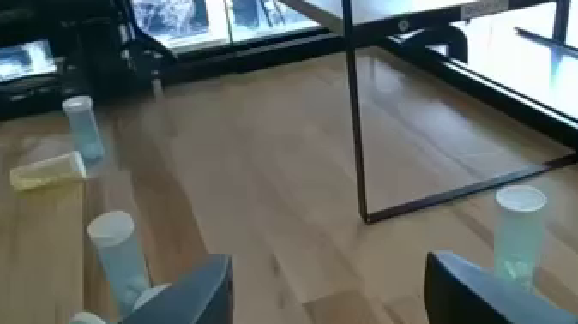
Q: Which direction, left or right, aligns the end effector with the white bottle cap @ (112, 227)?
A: Left
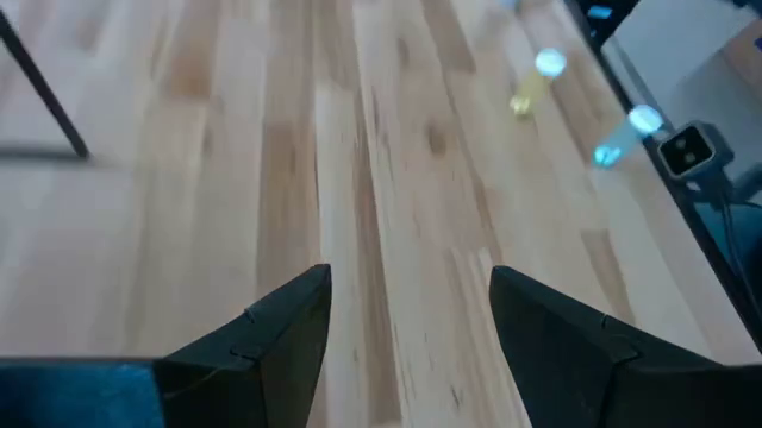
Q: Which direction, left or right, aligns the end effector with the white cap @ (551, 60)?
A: Right
